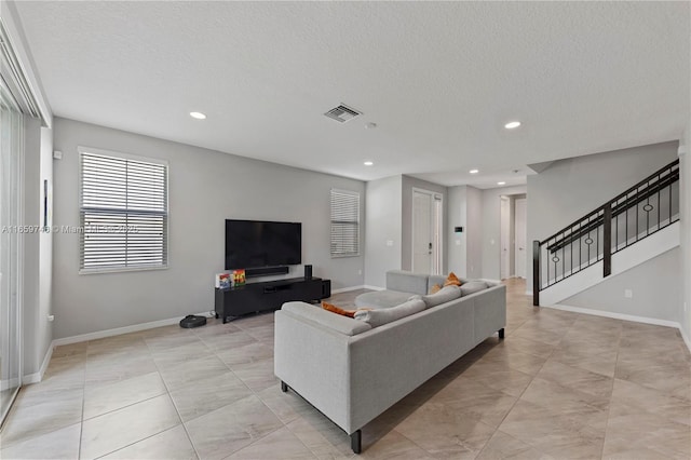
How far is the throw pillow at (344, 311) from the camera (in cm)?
228.9
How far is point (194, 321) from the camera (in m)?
4.043
